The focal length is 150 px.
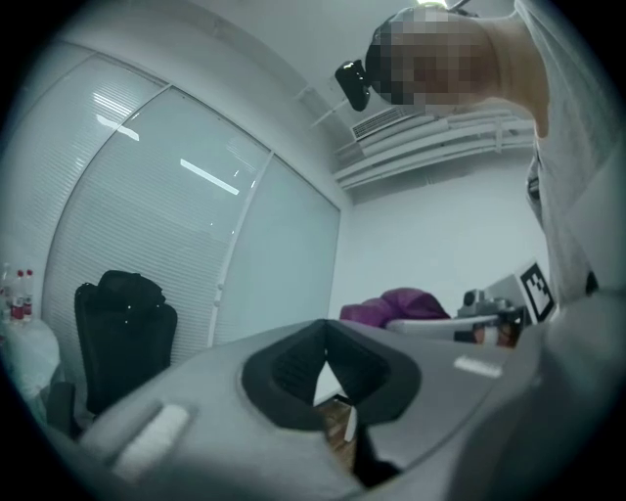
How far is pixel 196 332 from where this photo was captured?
692 millimetres

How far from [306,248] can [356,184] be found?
47.27 inches

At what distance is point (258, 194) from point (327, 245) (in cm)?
89.5

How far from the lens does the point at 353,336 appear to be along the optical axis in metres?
0.080

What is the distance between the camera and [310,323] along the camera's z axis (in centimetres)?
10.0

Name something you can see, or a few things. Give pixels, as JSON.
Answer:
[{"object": "chair", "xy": [121, 337]}]

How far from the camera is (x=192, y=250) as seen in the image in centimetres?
74.1

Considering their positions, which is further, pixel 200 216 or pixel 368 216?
pixel 368 216

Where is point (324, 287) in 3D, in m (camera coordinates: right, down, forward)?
(0.082, 0.409, 1.548)

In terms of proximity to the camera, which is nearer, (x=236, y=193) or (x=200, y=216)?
(x=200, y=216)

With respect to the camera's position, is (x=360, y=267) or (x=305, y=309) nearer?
(x=305, y=309)

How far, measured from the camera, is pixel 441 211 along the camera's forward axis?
1277 millimetres

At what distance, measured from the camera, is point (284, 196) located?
4.218 ft

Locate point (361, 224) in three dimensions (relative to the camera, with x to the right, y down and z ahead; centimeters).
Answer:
(59.6, -32.6, 190.1)

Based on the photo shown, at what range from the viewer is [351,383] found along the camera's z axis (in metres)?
0.074

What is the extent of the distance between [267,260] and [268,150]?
40.01 inches

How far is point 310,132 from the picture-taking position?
1.633 metres

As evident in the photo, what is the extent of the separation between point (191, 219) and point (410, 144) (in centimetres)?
208.2
